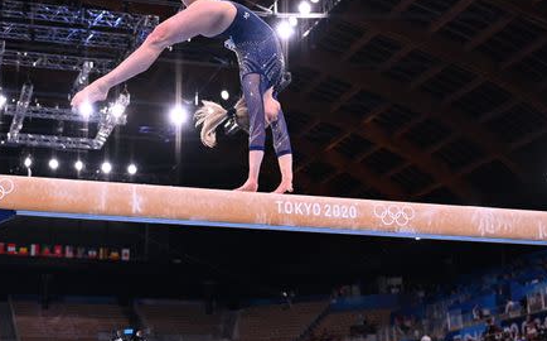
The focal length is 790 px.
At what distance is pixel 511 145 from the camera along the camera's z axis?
23923 millimetres

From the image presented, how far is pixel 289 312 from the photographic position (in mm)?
30932

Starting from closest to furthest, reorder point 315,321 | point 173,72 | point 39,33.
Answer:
point 39,33 → point 173,72 → point 315,321

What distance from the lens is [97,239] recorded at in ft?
99.5

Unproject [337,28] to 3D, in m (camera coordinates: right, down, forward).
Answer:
(1.73, -3.85, 21.32)

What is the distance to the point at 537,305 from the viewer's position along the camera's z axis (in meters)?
20.5

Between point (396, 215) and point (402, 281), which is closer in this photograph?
point (396, 215)

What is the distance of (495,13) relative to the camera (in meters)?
19.1

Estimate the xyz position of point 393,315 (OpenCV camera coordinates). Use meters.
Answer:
(4.32, 5.16, 28.82)

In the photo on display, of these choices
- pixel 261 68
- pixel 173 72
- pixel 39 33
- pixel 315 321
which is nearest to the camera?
pixel 261 68

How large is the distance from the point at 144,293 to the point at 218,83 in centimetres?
1175

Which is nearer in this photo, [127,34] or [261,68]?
[261,68]

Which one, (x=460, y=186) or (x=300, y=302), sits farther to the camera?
(x=300, y=302)

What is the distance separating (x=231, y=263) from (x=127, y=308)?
4320 mm

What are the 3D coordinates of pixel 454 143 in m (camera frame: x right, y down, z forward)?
(5.89, -0.89, 25.80)

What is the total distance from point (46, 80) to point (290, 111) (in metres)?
7.71

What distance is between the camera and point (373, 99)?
80.6ft

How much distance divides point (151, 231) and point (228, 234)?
3.00 m

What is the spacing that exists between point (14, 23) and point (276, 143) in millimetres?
12412

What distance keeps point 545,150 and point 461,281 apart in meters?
6.50

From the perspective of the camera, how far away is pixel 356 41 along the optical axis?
21.5 metres

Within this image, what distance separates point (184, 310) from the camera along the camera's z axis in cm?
3136

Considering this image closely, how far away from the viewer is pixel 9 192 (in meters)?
4.83
